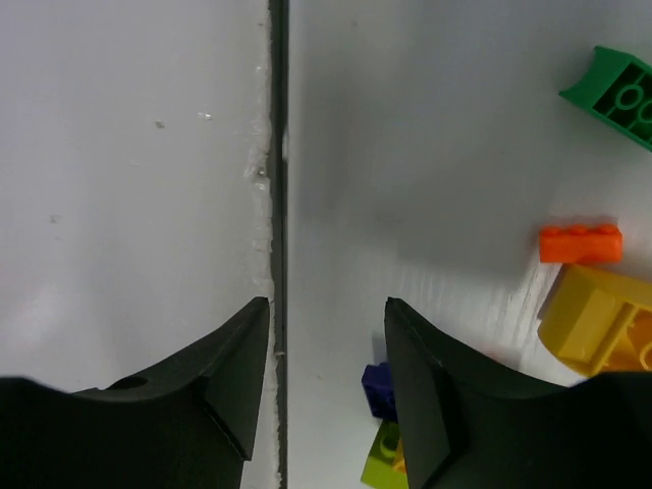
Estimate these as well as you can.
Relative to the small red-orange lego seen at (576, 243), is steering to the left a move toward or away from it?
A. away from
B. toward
A. away from
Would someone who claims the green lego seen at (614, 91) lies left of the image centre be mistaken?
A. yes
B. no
A. yes
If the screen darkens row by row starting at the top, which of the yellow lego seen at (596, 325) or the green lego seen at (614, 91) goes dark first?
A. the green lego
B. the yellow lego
A. the green lego
